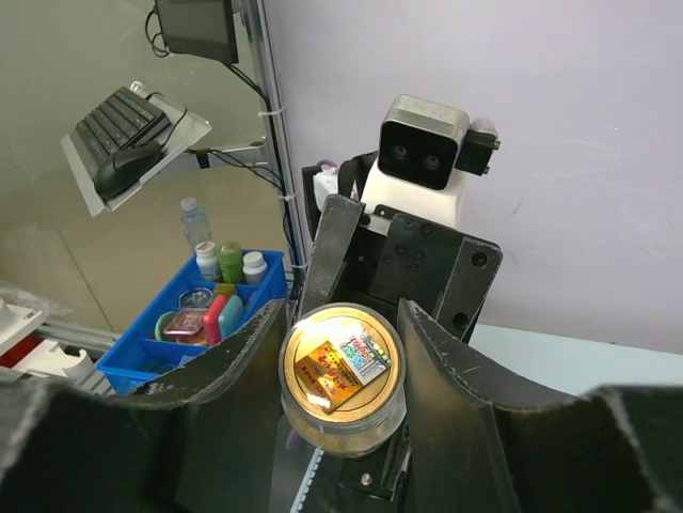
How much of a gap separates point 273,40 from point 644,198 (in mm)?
610

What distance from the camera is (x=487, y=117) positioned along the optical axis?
24.23 inches

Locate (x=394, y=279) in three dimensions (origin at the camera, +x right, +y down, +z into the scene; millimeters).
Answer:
(27, 11, 235)

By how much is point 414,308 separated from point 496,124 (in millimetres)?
563

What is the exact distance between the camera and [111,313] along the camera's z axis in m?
1.45

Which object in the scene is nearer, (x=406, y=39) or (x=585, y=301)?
(x=406, y=39)

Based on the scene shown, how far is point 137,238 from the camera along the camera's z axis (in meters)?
1.21

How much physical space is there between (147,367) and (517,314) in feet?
2.19

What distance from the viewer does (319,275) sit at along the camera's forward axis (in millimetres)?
225

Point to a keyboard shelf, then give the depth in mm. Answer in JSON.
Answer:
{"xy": [179, 136], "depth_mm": 574}

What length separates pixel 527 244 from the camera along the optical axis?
702 millimetres

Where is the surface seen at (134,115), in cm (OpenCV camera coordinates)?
(-33.7, -22.8, 65.9)

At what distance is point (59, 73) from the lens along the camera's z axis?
95.1cm

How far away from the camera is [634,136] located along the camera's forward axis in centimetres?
56.9

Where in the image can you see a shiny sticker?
(342,362)

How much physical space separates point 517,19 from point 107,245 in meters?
1.23

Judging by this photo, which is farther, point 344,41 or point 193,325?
point 193,325

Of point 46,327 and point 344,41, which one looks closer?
point 344,41

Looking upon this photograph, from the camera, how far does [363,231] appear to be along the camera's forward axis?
0.24 metres
